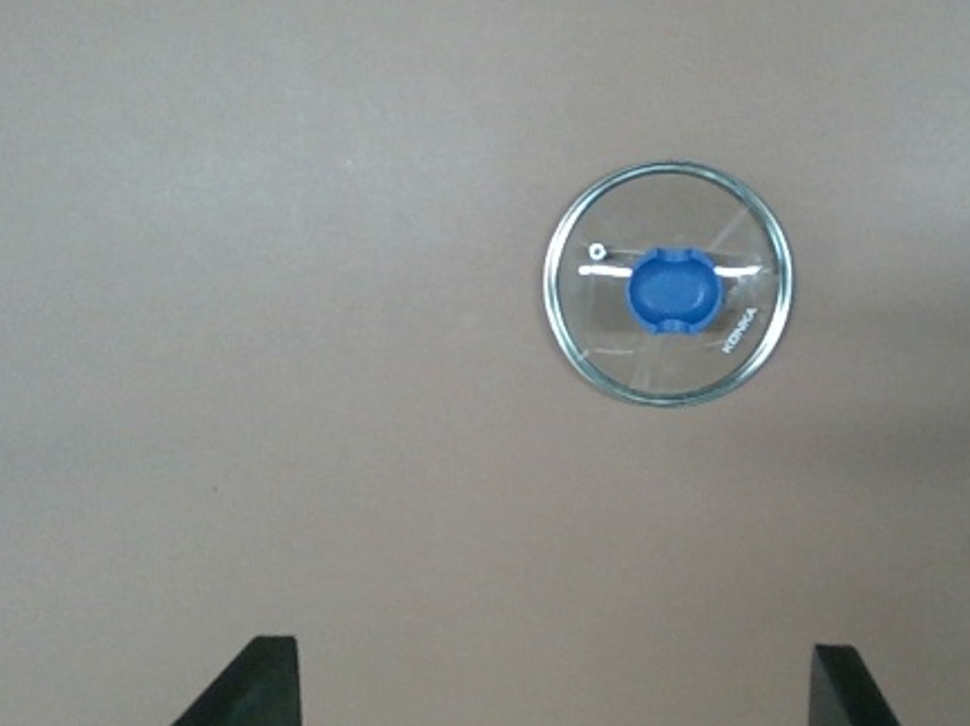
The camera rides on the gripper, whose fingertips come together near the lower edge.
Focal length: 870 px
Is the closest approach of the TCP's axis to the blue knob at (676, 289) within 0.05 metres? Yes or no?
no

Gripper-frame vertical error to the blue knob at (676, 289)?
up 3.0 inches

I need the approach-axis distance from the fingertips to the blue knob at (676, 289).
15.8 inches

